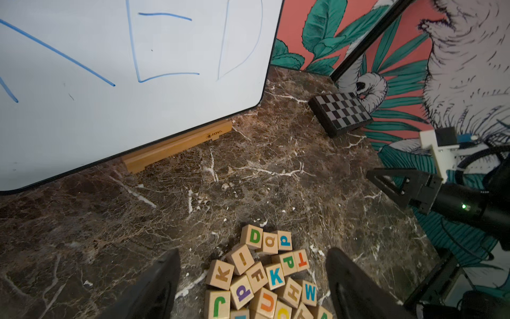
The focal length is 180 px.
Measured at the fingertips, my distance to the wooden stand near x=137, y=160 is 22.9 centimeters.
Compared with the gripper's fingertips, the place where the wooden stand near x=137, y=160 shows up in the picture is higher.
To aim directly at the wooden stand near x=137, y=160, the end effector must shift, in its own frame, down.
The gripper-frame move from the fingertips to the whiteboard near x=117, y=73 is 14.8 centimeters left, 7.3 centimeters up and 15.4 centimeters forward.
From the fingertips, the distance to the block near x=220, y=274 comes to 20.0 centimeters.
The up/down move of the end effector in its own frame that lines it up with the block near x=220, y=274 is 17.1 centimeters down.
